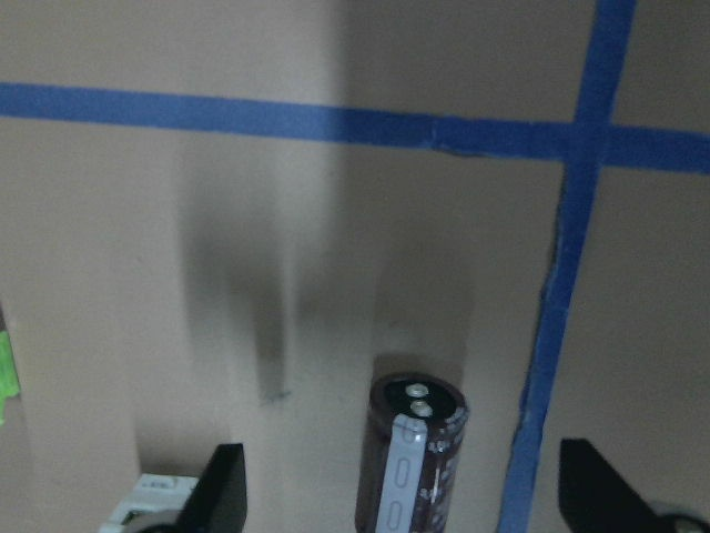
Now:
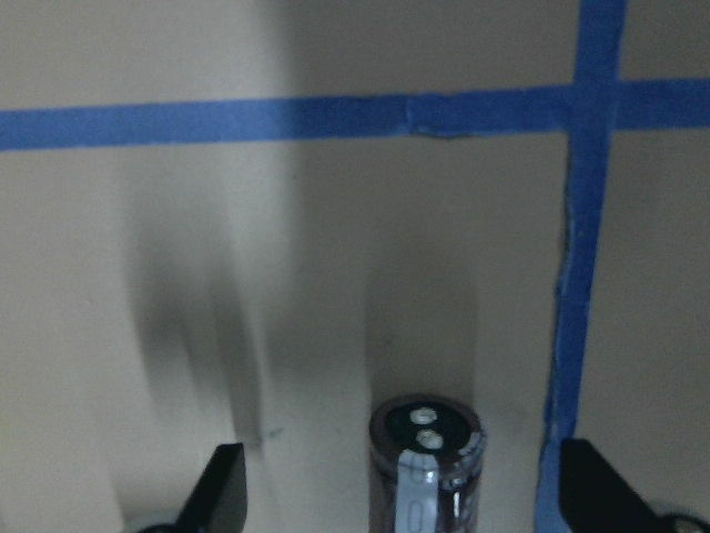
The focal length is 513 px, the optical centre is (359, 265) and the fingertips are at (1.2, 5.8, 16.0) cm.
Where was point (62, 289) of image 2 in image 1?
[116, 247]
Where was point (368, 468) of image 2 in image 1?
[363, 433]
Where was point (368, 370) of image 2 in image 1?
[373, 349]
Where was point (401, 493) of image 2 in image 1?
[393, 450]
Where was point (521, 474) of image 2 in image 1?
[495, 453]
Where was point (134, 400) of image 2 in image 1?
[165, 352]
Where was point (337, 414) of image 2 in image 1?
[342, 384]
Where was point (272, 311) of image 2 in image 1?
[299, 286]
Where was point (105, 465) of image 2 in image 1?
[130, 409]
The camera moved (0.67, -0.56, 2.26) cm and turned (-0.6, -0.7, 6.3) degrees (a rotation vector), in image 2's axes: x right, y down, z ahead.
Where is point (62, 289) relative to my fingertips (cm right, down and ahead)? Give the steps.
Same point in image 1: (116, 247)
Lens distortion: small
Corrected for the turn = (116, 247) rotated by (0.6, 0.7, -6.3) degrees = (123, 268)
Disparity in x = 123 - 62 = 61 px
Pixels from centre = 123 - 359 = -236 px
Depth = (focal length × move right - pixels from centre × move ahead) / disparity = (513 × 0.67 - (-236) × 2.26) / 61 = (343.71 - (-533.36)) / 61 = 877.07 / 61 = 14.4 cm
Right of the camera = (x - centre x) × depth / focal length = (62 - 359) × 14.4 / 513 = -8.3 cm
Down from the camera = (y - centre y) × depth / focal length = (289 - 265) × 14.4 / 513 = 0.7 cm
Offset = (right, down, depth) - fingertips = (-8.3, 0.7, 14.4) - (1.2, 5.8, 16.0) = (-9.5, -5.1, -1.6) cm
Between the fingers? no
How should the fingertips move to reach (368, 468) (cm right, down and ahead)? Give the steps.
Same point in image 1: (363, 433)
Lens distortion: small
Corrected for the turn = (363, 433) rotated by (0.6, 0.7, -6.3) degrees = (387, 425)
Disparity in y = 425 - 468 = -43 px
Pixels from centre = 425 - 265 = 160 px
Depth = (focal length × move down - pixels from centre × move ahead) / disparity = (513 × (-0.56) - 160 × 2.26) / (-43) = (-287.28 - 361.6) / (-43) = -648.88 / (-43) = 15.1 cm
Right of the camera = (x - centre x) × depth / focal length = (368 - 359) × 15.1 / 513 = 0.3 cm
Down from the camera = (y - centre y) × depth / focal length = (468 - 265) × 15.1 / 513 = 6.0 cm
Offset = (right, down, depth) - fingertips = (0.3, 6.0, 15.1) - (1.2, 5.8, 16.0) = (-0.9, 0.2, -0.9) cm
Between the fingers? yes
